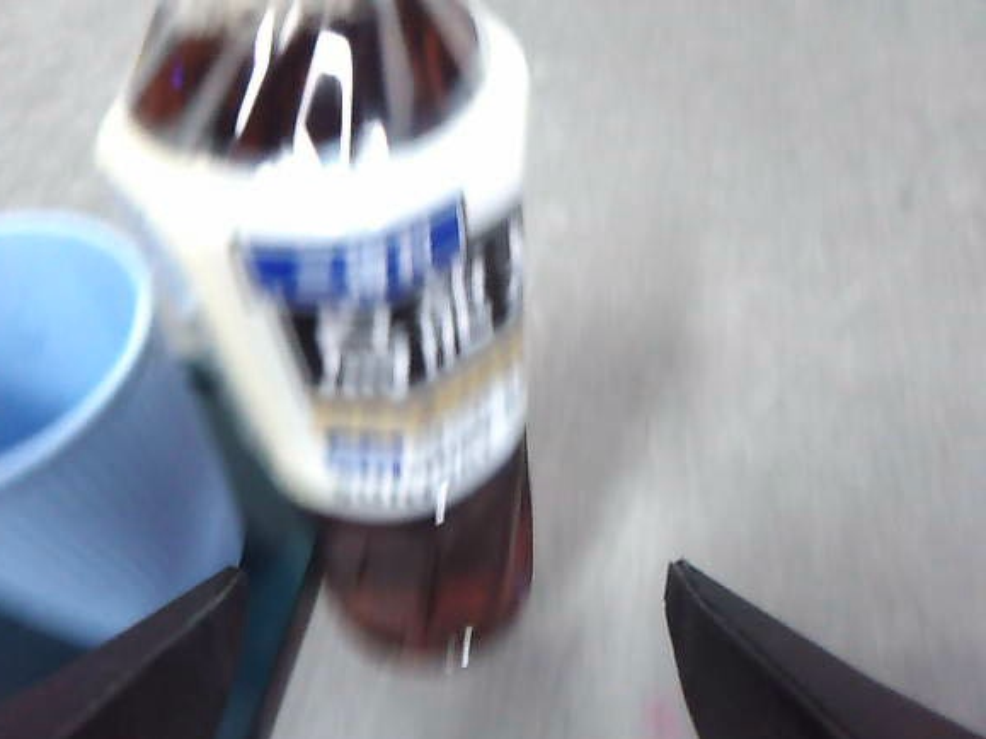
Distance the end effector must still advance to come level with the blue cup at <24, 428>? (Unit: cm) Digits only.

10.3

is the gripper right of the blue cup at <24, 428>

yes

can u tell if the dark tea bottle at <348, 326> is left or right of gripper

left

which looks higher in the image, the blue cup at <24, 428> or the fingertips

the blue cup at <24, 428>

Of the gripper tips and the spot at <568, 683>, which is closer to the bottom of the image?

the spot at <568, 683>

